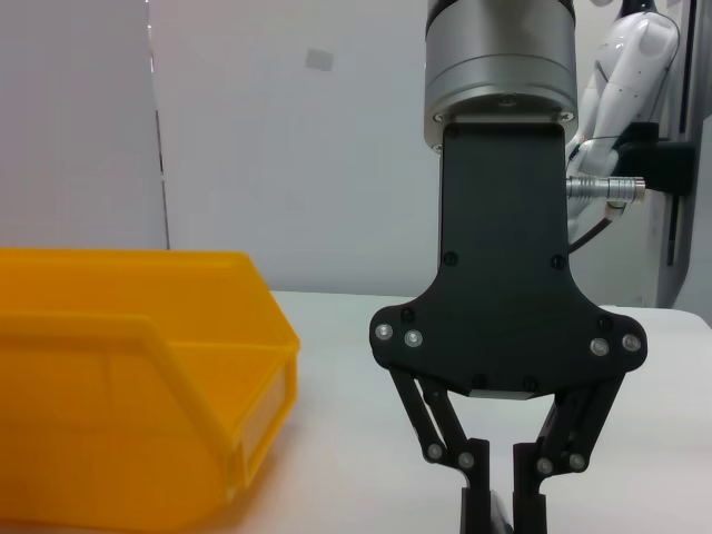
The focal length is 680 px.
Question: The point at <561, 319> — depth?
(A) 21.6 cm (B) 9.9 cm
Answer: (A)

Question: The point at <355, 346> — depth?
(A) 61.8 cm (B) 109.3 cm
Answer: (A)

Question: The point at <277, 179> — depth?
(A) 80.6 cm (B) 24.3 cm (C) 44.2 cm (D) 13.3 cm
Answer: (A)

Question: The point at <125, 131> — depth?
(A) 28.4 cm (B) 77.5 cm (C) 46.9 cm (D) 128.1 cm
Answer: (B)

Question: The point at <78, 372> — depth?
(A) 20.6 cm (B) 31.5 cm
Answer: (B)

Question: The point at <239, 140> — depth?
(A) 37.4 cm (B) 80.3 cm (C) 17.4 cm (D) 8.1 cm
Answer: (B)

